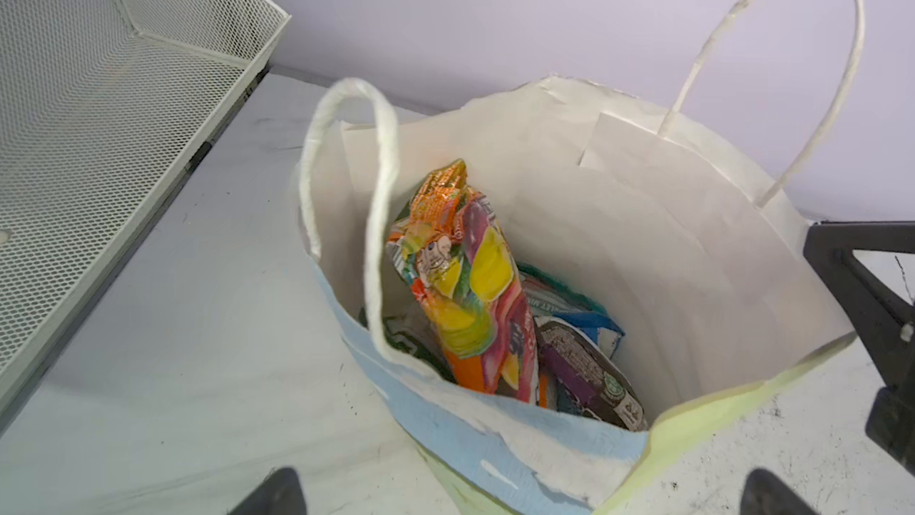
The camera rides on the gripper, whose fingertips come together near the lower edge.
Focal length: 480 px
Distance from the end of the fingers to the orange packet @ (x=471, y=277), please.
About 16 centimetres
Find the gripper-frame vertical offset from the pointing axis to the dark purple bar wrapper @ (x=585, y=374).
14 centimetres down
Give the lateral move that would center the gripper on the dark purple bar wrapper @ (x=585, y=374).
4 centimetres right
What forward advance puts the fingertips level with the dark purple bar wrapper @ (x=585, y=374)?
About 19 centimetres
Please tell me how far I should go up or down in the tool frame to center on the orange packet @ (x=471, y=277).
5 centimetres down
